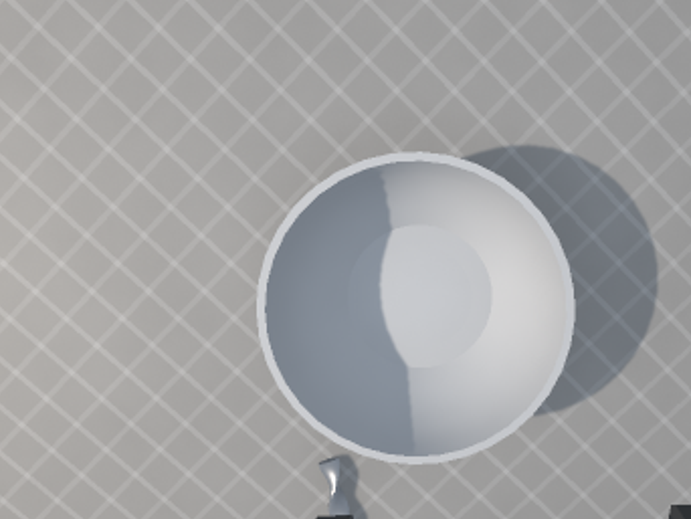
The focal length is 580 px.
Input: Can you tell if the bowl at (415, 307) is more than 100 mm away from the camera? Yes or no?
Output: Yes
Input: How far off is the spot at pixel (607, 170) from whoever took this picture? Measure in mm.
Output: About 223 mm
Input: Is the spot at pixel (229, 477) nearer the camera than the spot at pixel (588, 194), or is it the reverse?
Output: The spot at pixel (588, 194)
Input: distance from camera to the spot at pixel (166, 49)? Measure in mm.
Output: About 249 mm
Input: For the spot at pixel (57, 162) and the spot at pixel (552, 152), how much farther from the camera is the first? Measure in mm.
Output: About 34 mm
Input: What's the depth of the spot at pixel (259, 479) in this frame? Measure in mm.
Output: About 261 mm
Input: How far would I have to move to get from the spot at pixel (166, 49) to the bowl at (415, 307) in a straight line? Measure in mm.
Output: About 142 mm
